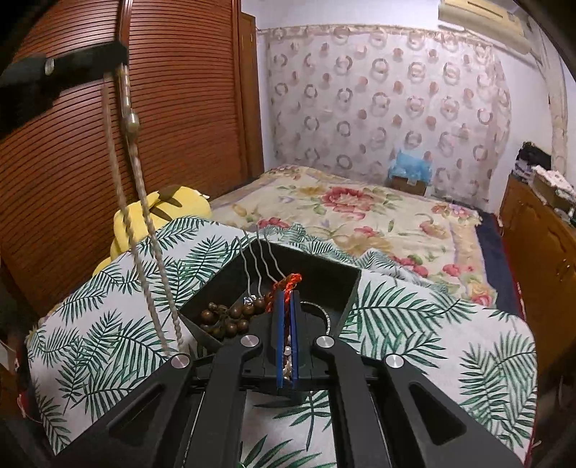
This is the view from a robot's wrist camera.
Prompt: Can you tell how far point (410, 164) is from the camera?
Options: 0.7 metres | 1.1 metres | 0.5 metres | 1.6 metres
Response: 1.6 metres

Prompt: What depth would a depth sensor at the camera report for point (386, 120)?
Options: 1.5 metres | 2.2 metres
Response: 1.5 metres

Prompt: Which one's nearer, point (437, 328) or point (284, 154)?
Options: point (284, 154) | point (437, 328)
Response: point (437, 328)

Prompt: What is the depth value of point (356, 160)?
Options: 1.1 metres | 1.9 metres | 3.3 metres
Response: 1.9 metres

